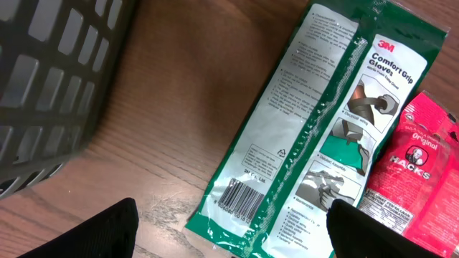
**Question:** fingertips—the green glove package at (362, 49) distance? A rough figure will do.
**Answer:** Estimated at 21 centimeters.

